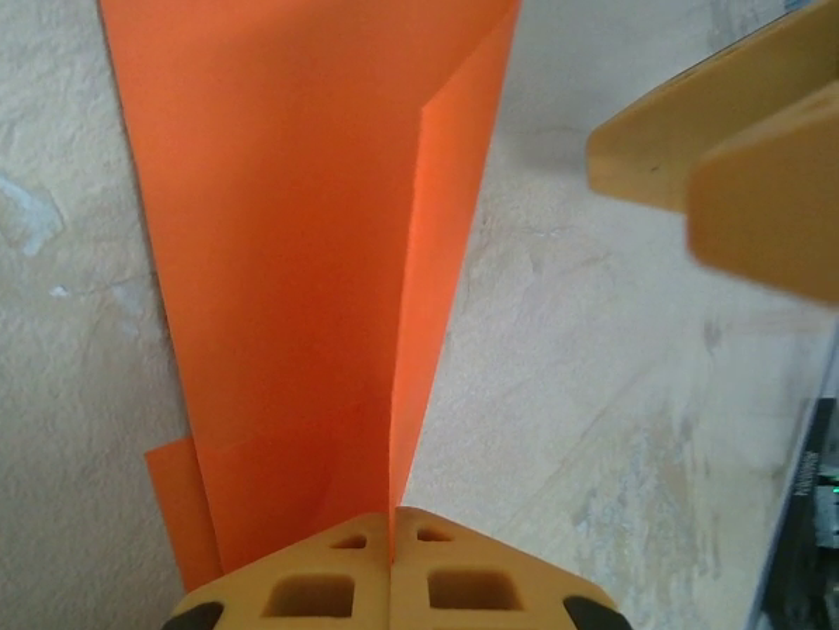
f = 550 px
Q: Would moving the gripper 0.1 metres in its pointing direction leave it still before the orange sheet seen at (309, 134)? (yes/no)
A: No.
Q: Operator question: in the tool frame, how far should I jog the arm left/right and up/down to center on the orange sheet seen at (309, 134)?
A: Left by 0.016 metres and up by 0.060 metres.
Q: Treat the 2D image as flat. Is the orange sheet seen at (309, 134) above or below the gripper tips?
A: Above.
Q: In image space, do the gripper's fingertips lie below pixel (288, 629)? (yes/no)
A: No.
